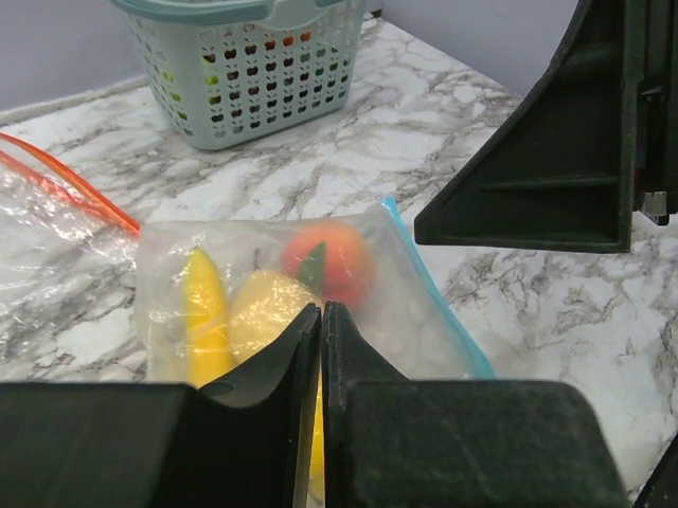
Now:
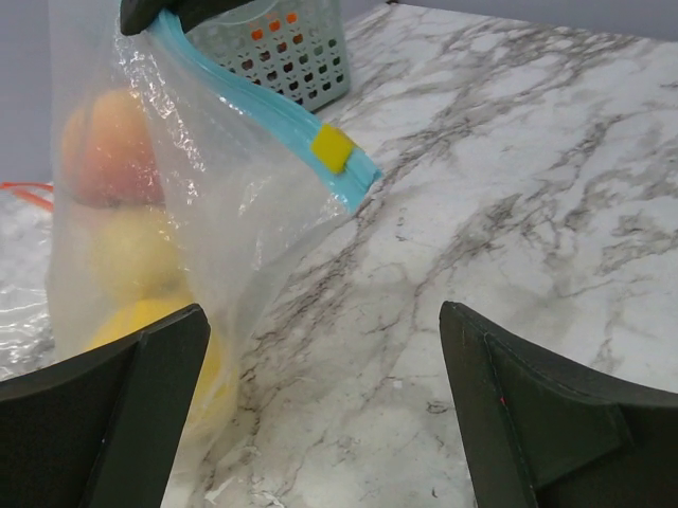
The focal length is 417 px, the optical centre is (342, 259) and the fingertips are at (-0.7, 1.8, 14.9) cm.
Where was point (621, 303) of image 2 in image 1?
[569, 359]
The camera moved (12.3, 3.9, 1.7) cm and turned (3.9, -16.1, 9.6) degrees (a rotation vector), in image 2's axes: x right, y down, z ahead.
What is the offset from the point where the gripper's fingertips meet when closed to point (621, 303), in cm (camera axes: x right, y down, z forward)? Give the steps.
Same point in image 1: (569, 359)
Lens distortion: small
Without the rotation = (569, 359) rotated by (-3.9, 16.1, -9.6) degrees = (782, 357)
Disparity in x = 782 − 621 = 161 px
Pixels from centre = 782 − 342 = 440 px
Depth = (focal length × move right − pixels from centre × move ahead) ÷ disparity = (417 × 12.3 − 440 × 1.7) ÷ 161 = (5129.1 − 748) ÷ 161 = 4381.1 ÷ 161 = 27.2 cm
Right of the camera ≈ 18.4 cm
Down from the camera ≈ 2.9 cm
Offset = (right, down, depth) − fingertips = (18.4, 2.9, 27.2) − (-0.7, 1.8, 14.9) = (19.1, 1.1, 12.3) cm
Between the fingers? no
